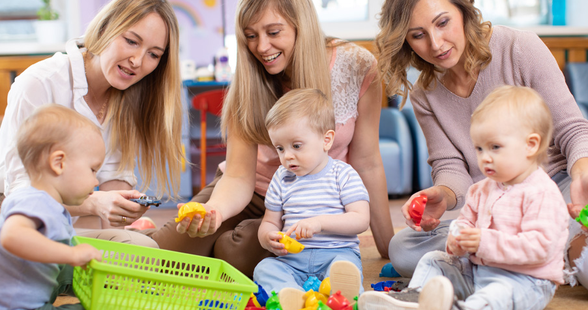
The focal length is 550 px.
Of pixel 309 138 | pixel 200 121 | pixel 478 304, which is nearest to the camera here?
pixel 478 304

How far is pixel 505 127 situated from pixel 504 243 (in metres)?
0.23

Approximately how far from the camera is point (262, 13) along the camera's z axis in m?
1.53

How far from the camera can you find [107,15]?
1.55m

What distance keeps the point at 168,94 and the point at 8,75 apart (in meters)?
2.75

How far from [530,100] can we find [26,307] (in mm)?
1081

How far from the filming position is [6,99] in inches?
153

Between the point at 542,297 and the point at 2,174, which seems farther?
the point at 2,174

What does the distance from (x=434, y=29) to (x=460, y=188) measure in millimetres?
437

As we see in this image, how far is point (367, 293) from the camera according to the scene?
111cm

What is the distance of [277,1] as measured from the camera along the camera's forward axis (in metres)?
1.54

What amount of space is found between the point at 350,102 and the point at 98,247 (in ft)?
2.84

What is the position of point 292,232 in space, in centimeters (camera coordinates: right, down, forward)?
(0, 18, 132)

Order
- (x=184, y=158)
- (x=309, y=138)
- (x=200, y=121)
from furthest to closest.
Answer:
(x=200, y=121) > (x=184, y=158) > (x=309, y=138)

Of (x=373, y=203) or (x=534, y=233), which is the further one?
(x=373, y=203)

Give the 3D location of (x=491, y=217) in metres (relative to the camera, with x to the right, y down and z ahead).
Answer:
(0.42, 0.13, 1.18)

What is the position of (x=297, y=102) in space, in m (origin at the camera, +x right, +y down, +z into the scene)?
(0.01, -0.13, 1.42)

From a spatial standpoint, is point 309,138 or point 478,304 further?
point 309,138

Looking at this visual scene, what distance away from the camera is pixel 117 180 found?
1.77 metres

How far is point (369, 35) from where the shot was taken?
13.7 feet

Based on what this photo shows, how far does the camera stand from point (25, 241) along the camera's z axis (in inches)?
38.1

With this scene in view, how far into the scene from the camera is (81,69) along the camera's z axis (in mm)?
1562

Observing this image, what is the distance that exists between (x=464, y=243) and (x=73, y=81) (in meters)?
1.13
